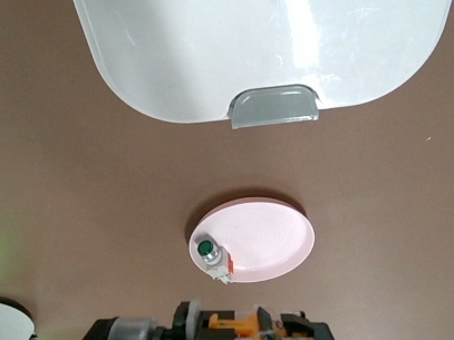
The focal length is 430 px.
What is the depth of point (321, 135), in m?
0.527
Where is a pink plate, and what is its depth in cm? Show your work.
Pixel: (269, 238)
Edge pixels: (190, 247), (313, 232)
Apparent span = sqrt((313 - 190)^2 + (247 - 232)^2) = 124 px
Real span ≈ 17.9 cm
Depth = focal length * real span / apparent span = 430 * 17.9 / 124 = 62.1 cm
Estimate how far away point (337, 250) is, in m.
0.685
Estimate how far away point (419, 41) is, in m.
0.288
